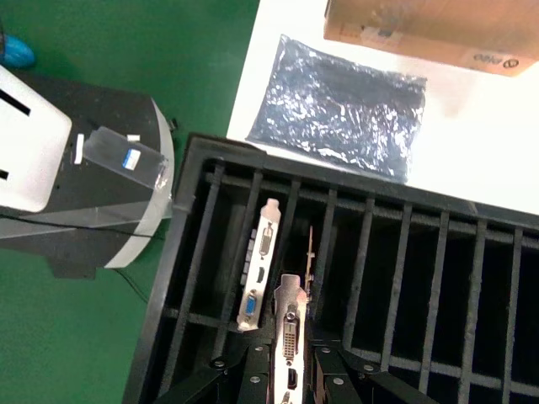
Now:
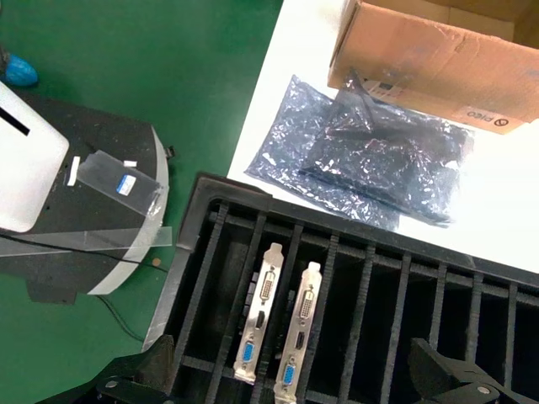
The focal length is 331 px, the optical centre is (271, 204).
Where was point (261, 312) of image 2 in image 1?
[261, 268]
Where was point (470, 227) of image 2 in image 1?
[477, 177]
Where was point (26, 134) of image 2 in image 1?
[28, 114]
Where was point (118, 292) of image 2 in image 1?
[134, 265]
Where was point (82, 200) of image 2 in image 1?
[90, 178]
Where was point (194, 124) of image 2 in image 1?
[196, 94]
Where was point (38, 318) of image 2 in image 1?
[62, 293]
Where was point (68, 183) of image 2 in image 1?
[75, 162]
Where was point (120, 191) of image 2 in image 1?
[126, 166]
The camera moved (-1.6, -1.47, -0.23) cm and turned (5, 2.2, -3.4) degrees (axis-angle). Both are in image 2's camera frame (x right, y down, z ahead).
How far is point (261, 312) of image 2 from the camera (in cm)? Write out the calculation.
Same point in image 1: (261, 268)
Lens distortion: small
Without the rotation = (261, 268) rotated by (-5, -2.2, 3.4) degrees = (243, 298)
Disparity in x = 243 − 261 = -18 px
Pixels from centre = 243 − 271 = -28 px
Depth = (focal length × move right − pixels from centre × move ahead) ÷ disparity = (331 × (-1.6) − (-28) × (-0.23)) ÷ (-18) = (-529.6 − 6.44) ÷ (-18) = -536.04 ÷ (-18) = 29.8 cm
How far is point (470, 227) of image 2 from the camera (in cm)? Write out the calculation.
Same point in image 1: (477, 177)
Lens distortion: small
Without the rotation = (477, 177) rotated by (-5, -2.2, 3.4) degrees = (460, 218)
Disparity in x = 460 − 470 = -10 px
Pixels from centre = 460 − 271 = 189 px
Depth = (focal length × move right − pixels from centre × move ahead) ÷ disparity = (331 × (-1.6) − 189 × (-0.23)) ÷ (-10) = (-529.6 − (-43.47)) ÷ (-10) = -486.13 ÷ (-10) = 48.6 cm
